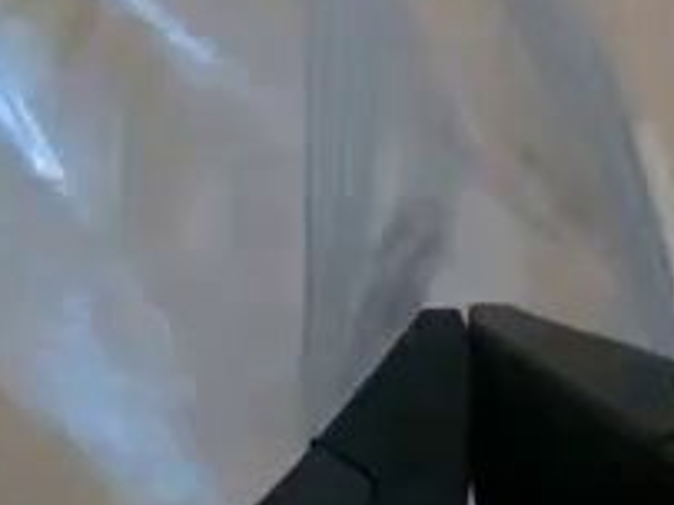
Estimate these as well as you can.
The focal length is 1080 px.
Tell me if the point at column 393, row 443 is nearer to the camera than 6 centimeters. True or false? False
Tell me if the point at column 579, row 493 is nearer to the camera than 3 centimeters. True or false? False
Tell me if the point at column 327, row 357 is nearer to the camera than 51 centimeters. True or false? True
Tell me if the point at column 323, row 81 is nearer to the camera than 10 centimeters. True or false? False
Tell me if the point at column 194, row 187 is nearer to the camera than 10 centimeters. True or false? False
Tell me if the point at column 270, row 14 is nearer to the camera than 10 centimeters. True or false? False
